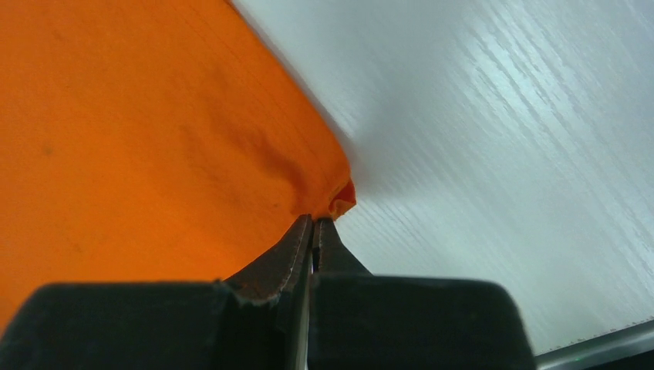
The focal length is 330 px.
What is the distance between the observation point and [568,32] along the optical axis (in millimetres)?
112

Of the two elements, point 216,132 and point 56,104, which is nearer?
point 216,132

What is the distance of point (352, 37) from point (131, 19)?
10.7 centimetres

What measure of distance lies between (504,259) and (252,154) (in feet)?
0.430

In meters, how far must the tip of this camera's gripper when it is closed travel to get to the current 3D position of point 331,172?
0.027

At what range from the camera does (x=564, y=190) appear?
0.134 metres

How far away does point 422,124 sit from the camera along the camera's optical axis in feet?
0.455

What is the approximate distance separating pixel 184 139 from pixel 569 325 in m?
0.215

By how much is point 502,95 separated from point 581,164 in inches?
1.65

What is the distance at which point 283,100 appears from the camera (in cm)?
15.1

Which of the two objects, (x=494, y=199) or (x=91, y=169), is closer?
(x=494, y=199)

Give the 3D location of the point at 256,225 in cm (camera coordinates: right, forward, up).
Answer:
(-3.8, 18.7, -2.4)

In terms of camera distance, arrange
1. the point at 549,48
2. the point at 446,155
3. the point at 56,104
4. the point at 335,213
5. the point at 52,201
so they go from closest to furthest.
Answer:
the point at 549,48 < the point at 446,155 < the point at 335,213 < the point at 56,104 < the point at 52,201

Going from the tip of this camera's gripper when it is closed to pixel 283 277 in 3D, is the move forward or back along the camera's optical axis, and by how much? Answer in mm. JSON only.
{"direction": "back", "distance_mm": 71}

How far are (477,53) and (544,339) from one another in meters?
0.146

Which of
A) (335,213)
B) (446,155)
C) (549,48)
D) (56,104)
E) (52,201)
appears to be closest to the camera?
(549,48)

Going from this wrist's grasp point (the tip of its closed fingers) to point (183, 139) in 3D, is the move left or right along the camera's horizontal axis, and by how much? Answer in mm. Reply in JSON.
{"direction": "left", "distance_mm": 69}

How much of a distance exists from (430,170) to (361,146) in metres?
0.033

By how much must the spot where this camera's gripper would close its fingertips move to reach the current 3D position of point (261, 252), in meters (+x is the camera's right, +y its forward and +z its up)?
(-0.031, 0.045, -0.023)

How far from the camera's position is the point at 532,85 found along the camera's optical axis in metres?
0.122

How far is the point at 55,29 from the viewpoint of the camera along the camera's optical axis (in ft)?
0.555

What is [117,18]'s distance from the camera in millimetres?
157

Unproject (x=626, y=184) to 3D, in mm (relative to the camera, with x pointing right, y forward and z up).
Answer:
(117, 127, -1)

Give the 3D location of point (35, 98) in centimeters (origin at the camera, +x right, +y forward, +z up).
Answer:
(-16.9, 19.3, 5.0)

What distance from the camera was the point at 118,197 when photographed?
20.9cm

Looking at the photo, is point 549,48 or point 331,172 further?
point 331,172

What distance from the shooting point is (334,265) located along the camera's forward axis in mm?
87
